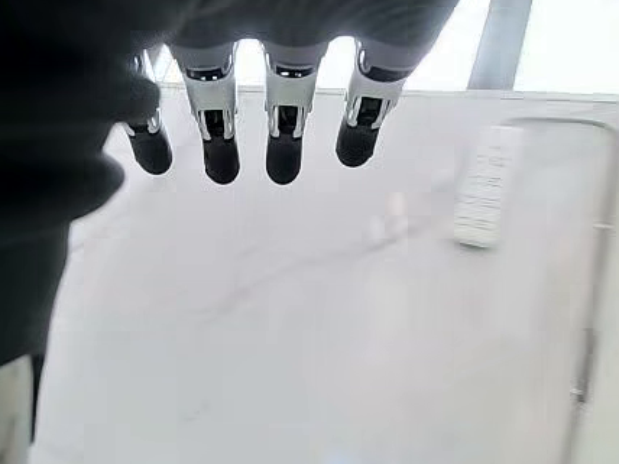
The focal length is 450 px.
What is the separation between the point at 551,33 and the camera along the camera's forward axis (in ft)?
3.003

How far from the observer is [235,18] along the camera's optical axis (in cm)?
7.7

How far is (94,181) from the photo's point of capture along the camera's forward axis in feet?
0.185

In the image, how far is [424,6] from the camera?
8.0cm

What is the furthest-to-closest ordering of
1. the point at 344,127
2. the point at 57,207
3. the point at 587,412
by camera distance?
the point at 587,412 → the point at 344,127 → the point at 57,207

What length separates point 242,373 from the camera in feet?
2.456

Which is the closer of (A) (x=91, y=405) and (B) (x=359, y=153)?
(B) (x=359, y=153)

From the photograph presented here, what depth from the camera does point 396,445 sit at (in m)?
0.676

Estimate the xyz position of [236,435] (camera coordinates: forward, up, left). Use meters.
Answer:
(0.716, -0.326, 0.117)

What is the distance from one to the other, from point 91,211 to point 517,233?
2.534 ft

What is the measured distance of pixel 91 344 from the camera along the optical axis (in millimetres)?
815

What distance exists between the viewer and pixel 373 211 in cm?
81.3

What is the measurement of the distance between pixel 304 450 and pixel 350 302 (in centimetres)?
23.7

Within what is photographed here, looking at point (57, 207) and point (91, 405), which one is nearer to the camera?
point (57, 207)

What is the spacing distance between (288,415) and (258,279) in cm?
23.0

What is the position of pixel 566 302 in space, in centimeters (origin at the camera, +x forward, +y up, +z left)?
(70.3, -10.1, -35.8)

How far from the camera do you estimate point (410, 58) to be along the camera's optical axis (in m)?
0.105

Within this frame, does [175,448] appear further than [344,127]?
Yes

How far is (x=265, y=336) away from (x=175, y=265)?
8.94 inches

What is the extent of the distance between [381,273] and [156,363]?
420 millimetres

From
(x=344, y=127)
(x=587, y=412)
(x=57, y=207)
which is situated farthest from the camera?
(x=587, y=412)

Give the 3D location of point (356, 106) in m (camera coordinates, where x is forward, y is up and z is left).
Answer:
(0.151, 0.041, -0.015)

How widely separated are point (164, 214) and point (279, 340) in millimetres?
350
